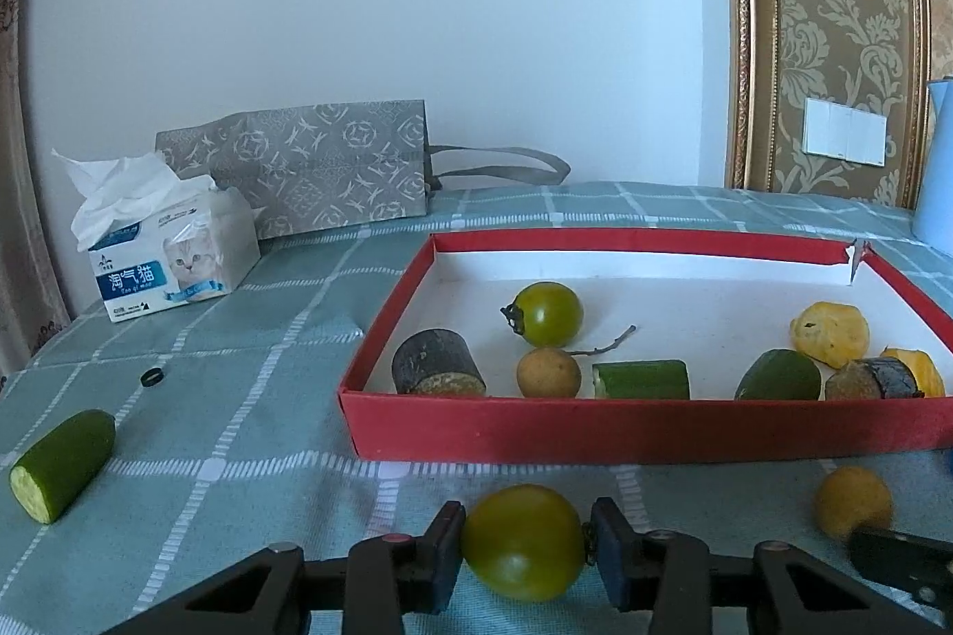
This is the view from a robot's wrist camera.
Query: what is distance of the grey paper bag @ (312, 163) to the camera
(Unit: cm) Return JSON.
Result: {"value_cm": 43.2}
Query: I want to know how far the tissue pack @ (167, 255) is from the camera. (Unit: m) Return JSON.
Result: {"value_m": 0.321}
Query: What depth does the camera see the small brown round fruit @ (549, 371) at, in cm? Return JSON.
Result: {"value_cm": 20.7}
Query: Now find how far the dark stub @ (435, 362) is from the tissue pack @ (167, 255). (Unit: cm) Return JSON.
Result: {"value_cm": 29.3}
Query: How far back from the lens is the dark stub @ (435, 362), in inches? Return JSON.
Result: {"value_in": 7.7}
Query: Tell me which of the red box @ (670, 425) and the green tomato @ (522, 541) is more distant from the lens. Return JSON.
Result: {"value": "red box"}
